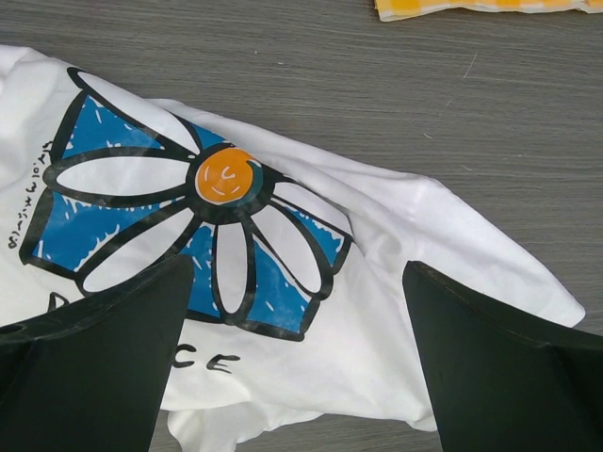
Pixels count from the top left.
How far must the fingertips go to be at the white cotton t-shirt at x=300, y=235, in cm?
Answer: It measures 11.5 centimeters.
